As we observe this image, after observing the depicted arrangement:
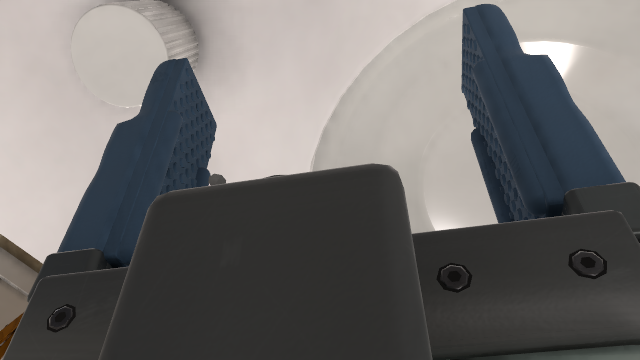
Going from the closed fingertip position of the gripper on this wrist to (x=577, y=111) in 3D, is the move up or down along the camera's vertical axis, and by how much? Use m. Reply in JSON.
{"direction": "down", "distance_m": 0.020}

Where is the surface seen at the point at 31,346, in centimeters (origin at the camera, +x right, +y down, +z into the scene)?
(-4.4, 2.5, 7.4)

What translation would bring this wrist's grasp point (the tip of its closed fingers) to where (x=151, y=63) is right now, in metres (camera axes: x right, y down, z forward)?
(-0.091, -0.027, 0.102)

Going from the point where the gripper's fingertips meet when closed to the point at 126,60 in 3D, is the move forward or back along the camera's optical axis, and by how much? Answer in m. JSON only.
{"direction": "forward", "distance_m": 0.102}

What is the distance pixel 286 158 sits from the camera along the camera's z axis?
0.32 m

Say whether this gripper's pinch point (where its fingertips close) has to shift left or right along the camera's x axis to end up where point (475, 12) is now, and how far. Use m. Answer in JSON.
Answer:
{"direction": "right", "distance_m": 0.041}

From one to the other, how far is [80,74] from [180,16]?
6.6cm

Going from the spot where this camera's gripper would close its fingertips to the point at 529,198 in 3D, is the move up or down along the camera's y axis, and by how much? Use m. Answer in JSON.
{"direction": "down", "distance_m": 0.038}

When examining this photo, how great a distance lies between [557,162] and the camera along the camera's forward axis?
0.300 ft

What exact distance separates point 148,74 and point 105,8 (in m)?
0.04

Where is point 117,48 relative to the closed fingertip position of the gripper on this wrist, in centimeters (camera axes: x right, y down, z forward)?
(-10.9, -3.5, 10.1)

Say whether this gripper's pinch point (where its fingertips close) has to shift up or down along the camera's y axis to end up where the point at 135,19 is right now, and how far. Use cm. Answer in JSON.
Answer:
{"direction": "up", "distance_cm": 4.8}

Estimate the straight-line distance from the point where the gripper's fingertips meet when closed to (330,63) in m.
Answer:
0.15

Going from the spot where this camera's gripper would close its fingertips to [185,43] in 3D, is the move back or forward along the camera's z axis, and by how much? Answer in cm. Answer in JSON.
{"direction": "forward", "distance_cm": 12.5}

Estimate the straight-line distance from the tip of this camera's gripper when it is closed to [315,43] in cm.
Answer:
14.7

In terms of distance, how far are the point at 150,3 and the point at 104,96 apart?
60mm

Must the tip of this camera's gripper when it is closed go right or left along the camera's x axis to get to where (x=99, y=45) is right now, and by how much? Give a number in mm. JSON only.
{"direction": "left", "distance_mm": 118}

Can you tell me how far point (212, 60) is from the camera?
0.994 feet

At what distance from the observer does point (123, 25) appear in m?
0.25

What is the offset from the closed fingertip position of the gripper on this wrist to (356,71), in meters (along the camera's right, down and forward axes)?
(0.020, -0.032, 0.143)
